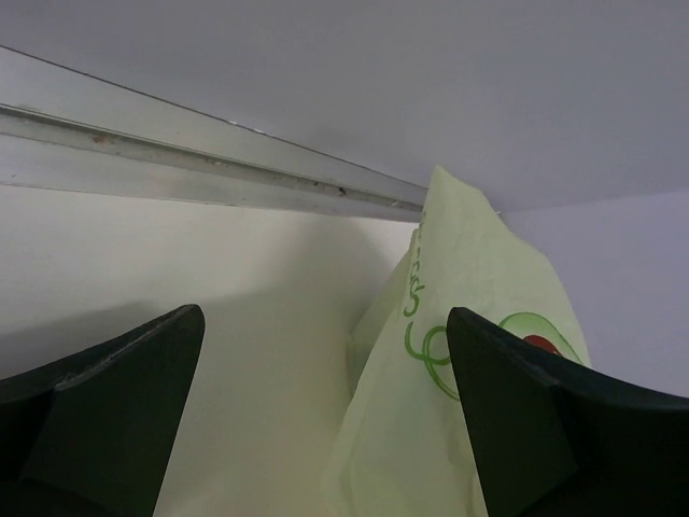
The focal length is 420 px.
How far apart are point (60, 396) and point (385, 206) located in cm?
31.6

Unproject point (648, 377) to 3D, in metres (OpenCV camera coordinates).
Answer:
(0.582, 0.212, 0.784)

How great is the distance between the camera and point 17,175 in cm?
12.2

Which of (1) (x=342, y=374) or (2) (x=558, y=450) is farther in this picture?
(1) (x=342, y=374)

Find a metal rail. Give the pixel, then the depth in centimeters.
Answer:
(218, 170), 19.6 centimeters

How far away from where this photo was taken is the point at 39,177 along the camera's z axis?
5.00 inches

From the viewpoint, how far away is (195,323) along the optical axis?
0.143 metres

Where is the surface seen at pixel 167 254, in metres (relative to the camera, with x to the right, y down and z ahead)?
(-0.067, -0.004, 0.162)

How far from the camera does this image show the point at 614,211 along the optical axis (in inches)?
31.02

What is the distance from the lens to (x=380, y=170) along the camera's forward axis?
36.0cm

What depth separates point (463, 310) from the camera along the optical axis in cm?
13.5

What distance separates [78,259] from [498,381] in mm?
130

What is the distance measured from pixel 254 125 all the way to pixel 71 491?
19.0 centimetres

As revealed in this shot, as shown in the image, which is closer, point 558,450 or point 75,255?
point 558,450

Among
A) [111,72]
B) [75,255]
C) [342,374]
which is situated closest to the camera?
[75,255]

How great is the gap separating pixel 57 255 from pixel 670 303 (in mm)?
935

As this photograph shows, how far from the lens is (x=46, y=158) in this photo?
13.0cm

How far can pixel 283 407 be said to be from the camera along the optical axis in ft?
0.687
